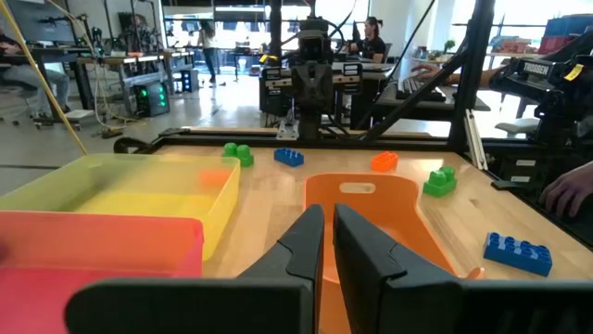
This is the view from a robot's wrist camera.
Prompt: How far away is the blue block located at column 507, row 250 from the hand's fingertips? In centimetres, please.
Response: 34.3

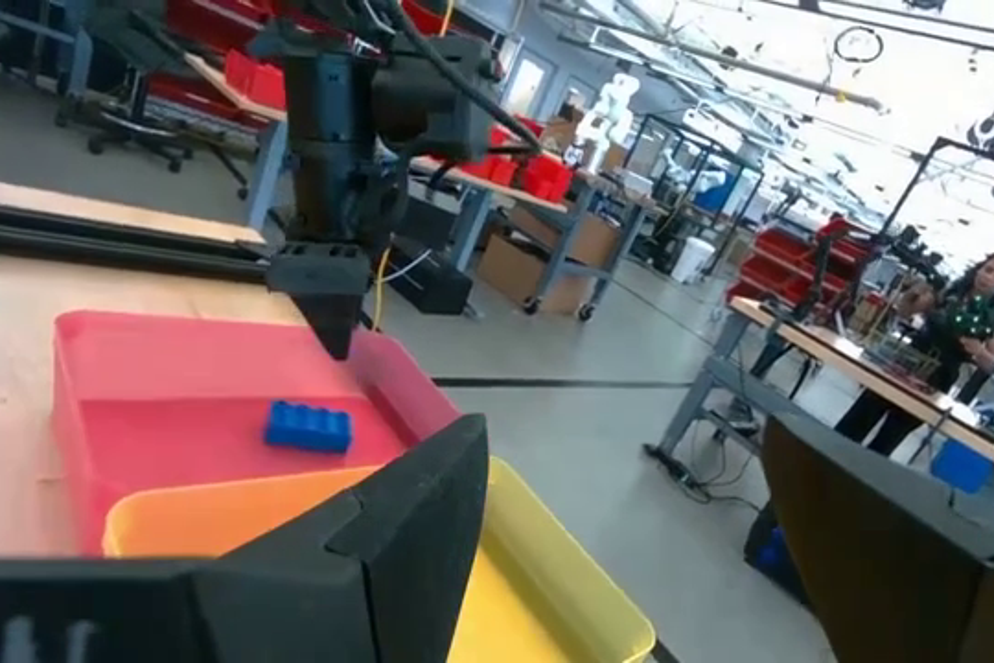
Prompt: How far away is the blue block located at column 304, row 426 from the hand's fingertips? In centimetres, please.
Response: 41.4

